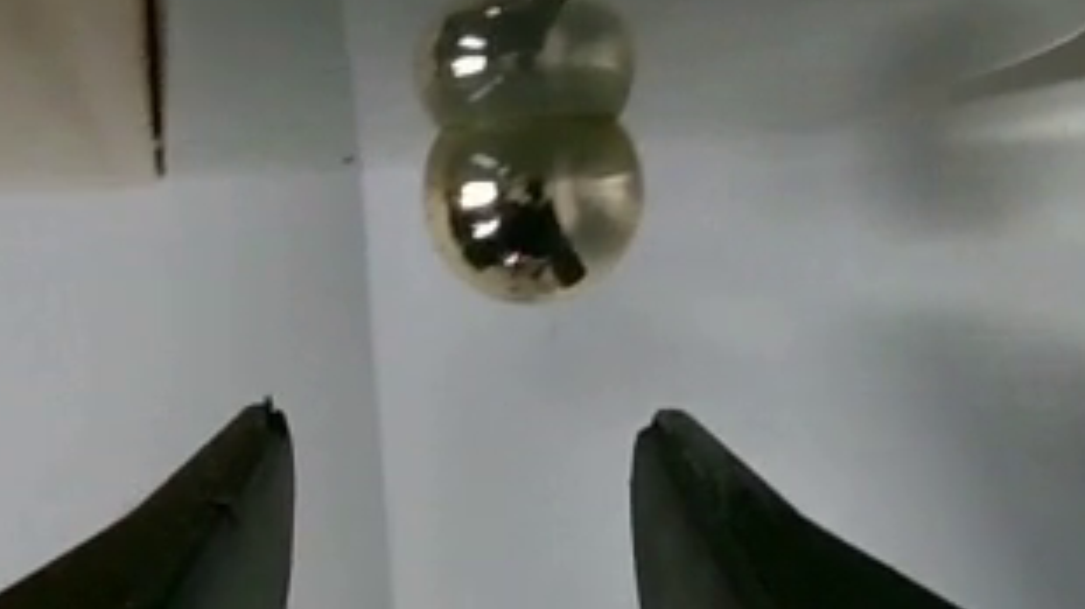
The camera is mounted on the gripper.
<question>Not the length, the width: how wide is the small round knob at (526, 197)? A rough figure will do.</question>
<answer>About 2 cm, judging by the image.</answer>
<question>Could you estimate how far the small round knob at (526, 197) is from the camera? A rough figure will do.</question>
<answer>I'd say 14 cm.</answer>
